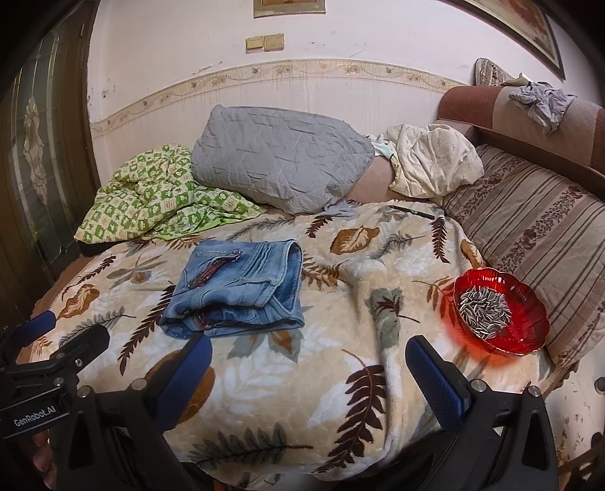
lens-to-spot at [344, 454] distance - 7.8 in.
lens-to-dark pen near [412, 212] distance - 26.5 in.
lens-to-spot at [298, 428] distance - 8.7 in.
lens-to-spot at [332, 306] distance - 14.8 in.
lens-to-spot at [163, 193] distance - 23.3 in.
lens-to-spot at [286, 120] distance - 26.1 in.
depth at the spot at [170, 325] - 12.0 in.
